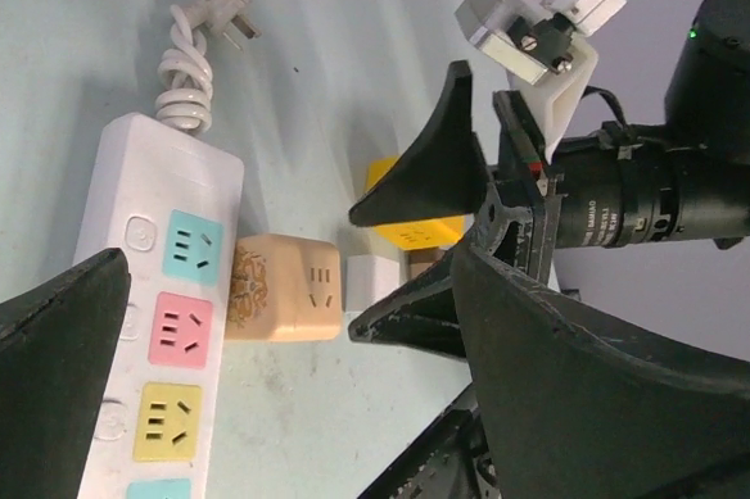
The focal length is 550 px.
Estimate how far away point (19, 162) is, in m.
0.258
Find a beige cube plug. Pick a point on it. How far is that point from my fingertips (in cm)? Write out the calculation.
Where the fingertips would meet: pixel (288, 258), depth ≈ 14.9 cm
Beige cube plug: pixel (284, 307), depth ≈ 28.7 cm
Forward = object depth − fingertip depth = 28.7 − 14.9 = 13.8 cm
Right of the fingertips ≈ -0.5 cm
Down from the fingertips ≈ 4.2 cm
Straight-line distance = √(forward² + right² + down²) = √(13.8² + (-0.5)² + 4.2²) = 14.4 cm
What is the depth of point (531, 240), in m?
0.215
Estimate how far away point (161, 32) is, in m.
0.333
